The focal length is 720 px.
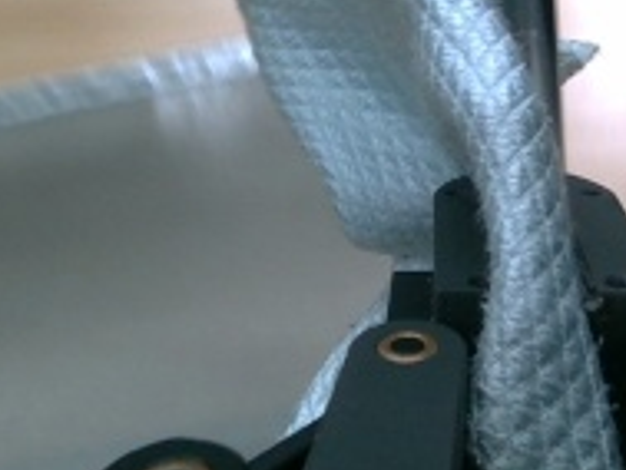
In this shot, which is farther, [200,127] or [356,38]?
[200,127]

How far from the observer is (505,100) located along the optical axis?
0.087 m

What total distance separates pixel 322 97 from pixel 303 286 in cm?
16.1

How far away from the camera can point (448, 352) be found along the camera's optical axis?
72 mm

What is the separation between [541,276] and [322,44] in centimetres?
6.7

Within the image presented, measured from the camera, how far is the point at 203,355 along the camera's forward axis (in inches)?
10.86

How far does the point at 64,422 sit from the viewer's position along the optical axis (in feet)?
0.894

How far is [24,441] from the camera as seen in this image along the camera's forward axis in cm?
27.2

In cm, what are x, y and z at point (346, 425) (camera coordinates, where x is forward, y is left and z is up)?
(6.4, -0.3, -1.6)

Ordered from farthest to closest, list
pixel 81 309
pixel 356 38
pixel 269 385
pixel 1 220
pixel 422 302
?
pixel 1 220, pixel 81 309, pixel 269 385, pixel 356 38, pixel 422 302

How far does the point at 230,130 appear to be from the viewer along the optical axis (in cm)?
36.6

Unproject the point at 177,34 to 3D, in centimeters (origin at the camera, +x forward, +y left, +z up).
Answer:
(44.3, 7.7, 11.9)

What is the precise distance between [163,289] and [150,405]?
52 mm

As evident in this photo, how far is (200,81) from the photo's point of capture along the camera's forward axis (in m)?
0.403

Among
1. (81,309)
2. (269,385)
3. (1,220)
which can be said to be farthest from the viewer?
(1,220)

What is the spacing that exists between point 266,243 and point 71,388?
0.285 ft

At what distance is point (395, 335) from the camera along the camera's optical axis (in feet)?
0.248

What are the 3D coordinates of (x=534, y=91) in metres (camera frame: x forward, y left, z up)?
(0.088, -0.028, 0.018)

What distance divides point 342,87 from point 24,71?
0.372m

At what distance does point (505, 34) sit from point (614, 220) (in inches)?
1.13

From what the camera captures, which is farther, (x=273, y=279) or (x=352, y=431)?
(x=273, y=279)

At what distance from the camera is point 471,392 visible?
0.075m

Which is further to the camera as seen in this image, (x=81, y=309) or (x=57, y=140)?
(x=57, y=140)
